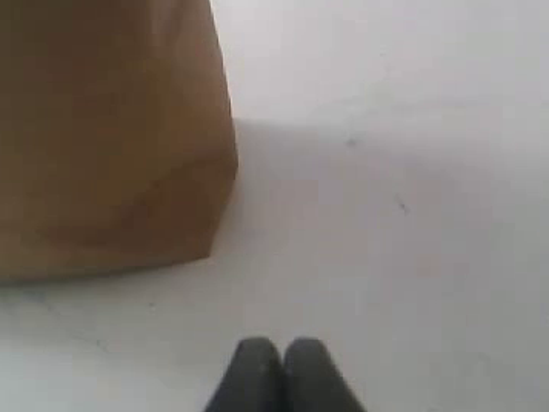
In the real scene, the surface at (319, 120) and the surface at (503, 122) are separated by 11.6cm, point to point.
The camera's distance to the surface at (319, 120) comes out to 49.6cm.
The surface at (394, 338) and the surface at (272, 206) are 11.7cm apart.
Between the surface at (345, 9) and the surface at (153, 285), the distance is 35.2cm.
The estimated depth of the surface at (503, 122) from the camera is 47.9cm.
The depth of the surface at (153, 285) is 37.7cm.
